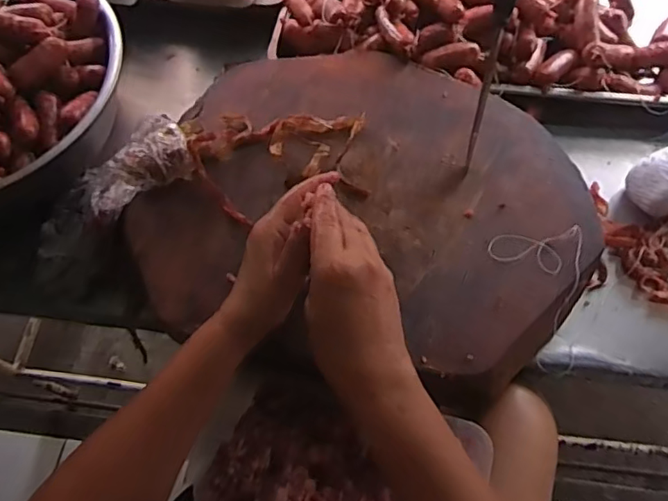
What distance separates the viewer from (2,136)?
0.581 m

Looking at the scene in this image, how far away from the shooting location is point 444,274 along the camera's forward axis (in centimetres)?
52.0

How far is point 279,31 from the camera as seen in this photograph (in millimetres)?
746

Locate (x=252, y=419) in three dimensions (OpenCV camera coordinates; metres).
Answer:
(-0.078, 0.160, 0.517)

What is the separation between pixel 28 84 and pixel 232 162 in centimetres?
25.0

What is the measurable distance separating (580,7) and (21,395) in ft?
4.691

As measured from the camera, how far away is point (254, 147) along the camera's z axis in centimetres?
58.5

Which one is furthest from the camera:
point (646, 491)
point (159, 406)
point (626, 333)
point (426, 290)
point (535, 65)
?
point (646, 491)

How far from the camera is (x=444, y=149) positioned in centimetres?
58.6

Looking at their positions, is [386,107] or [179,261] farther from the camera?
[386,107]

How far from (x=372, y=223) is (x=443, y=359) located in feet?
0.494

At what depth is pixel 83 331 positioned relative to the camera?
4.423ft

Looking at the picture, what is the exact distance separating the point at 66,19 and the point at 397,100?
0.405 metres

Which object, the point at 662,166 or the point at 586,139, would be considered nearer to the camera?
the point at 662,166

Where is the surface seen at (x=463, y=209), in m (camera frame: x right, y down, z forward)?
(0.131, -0.042, 0.553)

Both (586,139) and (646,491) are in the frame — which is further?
(646,491)

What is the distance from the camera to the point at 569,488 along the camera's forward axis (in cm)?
110.4

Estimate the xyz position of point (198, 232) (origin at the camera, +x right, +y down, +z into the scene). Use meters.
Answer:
(-0.136, -0.018, 0.548)

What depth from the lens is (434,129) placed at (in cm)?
60.0

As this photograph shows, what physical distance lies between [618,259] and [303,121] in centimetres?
38.6

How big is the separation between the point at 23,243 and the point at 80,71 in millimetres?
223

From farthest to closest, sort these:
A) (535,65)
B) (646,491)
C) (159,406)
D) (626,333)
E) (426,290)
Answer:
1. (646,491)
2. (535,65)
3. (626,333)
4. (426,290)
5. (159,406)

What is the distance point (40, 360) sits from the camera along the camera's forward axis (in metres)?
1.289
